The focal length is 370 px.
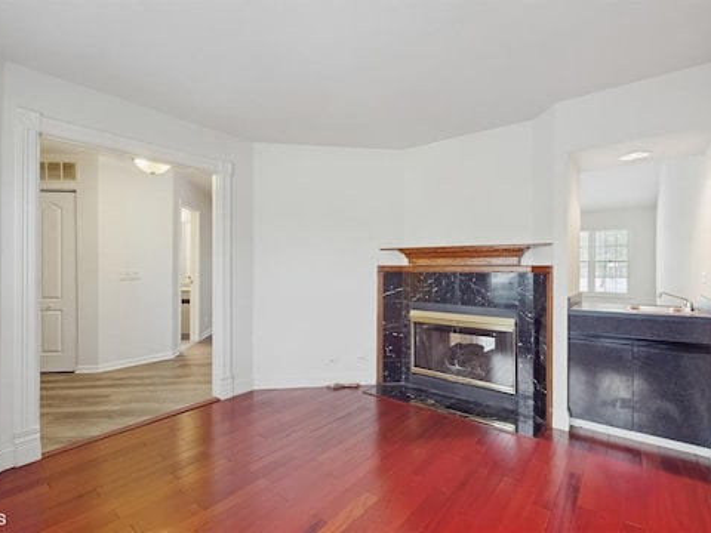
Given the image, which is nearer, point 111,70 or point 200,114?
point 111,70

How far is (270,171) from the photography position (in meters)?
3.82

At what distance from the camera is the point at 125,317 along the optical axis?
4.63 m

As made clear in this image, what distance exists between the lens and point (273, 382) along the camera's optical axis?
150 inches

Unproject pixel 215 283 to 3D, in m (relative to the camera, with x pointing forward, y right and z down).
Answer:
(3.53, -1.32, 0.16)

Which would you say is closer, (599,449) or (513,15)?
(513,15)

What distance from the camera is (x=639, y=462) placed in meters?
2.37

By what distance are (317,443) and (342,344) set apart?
1384 millimetres

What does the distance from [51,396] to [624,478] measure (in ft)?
15.2

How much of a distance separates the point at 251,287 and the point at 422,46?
2.63 m

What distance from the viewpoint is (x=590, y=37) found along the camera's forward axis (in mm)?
2029

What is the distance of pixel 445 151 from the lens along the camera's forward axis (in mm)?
3697

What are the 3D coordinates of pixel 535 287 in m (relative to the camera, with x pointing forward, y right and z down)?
(3.06, 1.48, 0.18)

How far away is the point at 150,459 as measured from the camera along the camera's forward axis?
2405 millimetres

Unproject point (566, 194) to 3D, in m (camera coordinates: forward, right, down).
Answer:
(2.84, 1.62, -0.55)

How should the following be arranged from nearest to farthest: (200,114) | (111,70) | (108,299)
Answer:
(111,70)
(200,114)
(108,299)

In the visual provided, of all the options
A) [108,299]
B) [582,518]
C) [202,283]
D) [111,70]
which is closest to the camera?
[582,518]

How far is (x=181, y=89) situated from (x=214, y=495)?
2616 mm

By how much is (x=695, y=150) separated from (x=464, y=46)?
2.02 m

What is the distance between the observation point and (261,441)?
8.69 feet

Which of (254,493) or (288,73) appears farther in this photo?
(288,73)

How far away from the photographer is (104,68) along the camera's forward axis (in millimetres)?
2368

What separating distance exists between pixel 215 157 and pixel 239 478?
2.64m
